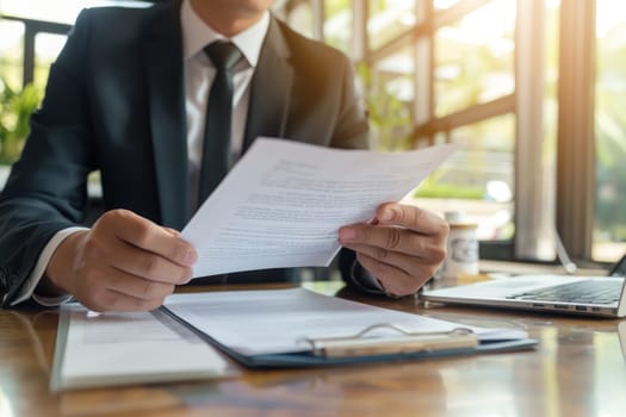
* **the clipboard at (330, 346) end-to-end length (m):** 0.269
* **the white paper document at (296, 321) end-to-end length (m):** 0.303
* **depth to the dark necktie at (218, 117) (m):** 1.213
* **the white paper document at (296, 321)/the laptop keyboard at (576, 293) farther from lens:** laptop keyboard
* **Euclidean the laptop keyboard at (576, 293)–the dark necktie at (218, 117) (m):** 0.495
